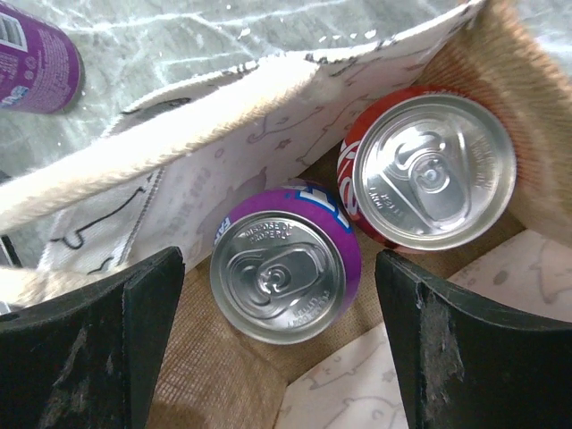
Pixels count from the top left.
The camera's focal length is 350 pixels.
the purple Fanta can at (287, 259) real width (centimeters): 6
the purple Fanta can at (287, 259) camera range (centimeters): 13
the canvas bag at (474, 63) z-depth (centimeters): 10
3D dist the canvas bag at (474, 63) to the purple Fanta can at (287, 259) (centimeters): 9
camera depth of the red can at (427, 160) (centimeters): 12
